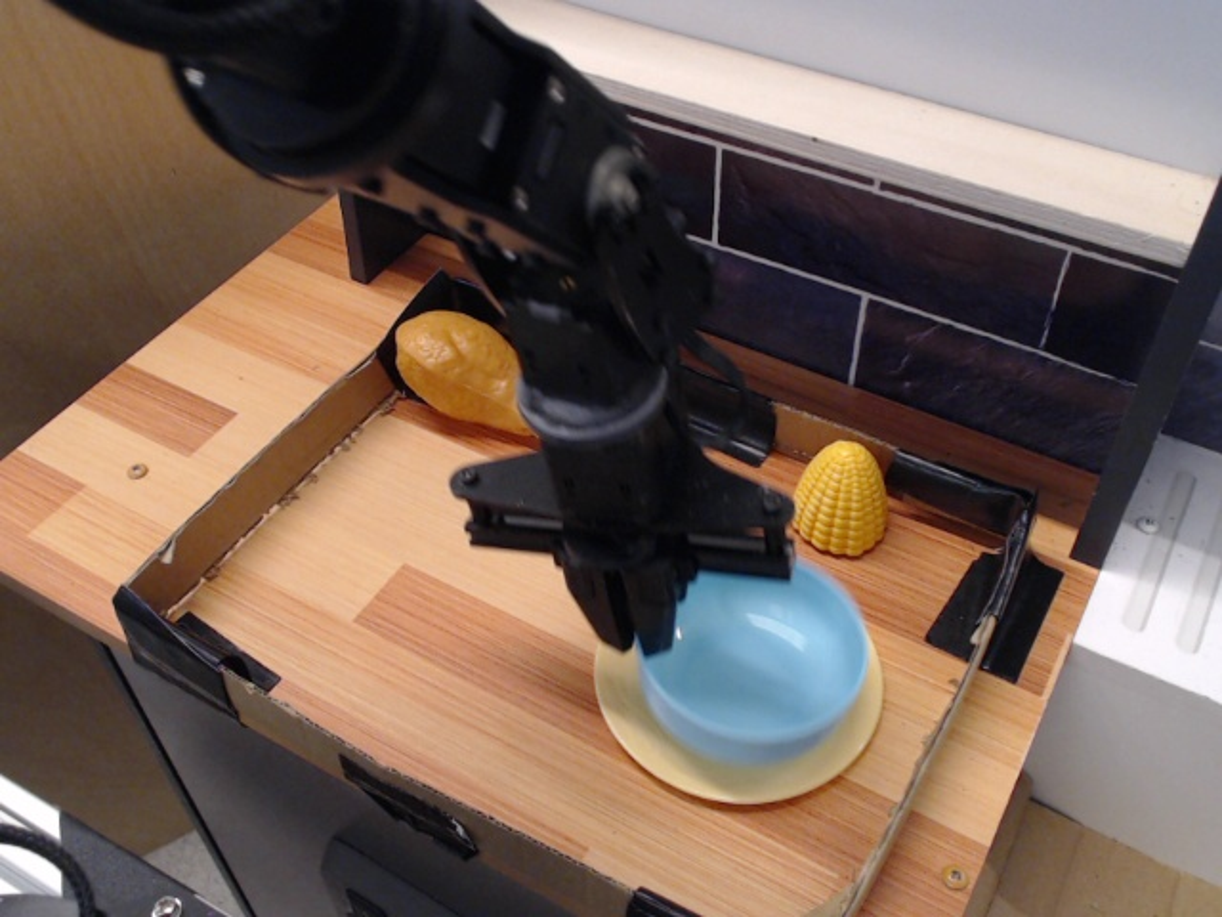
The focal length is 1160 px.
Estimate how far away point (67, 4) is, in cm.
16.0
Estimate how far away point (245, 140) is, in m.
0.184
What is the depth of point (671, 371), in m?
0.332
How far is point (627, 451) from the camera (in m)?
0.307
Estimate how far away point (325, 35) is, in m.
0.170
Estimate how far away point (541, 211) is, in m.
0.226
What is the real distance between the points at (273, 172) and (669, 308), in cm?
11.8
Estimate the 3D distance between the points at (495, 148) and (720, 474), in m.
0.146
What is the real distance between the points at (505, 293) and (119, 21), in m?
0.135
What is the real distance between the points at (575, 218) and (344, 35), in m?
0.073
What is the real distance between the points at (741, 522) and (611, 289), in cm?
9.3
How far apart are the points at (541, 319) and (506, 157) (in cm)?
6.3
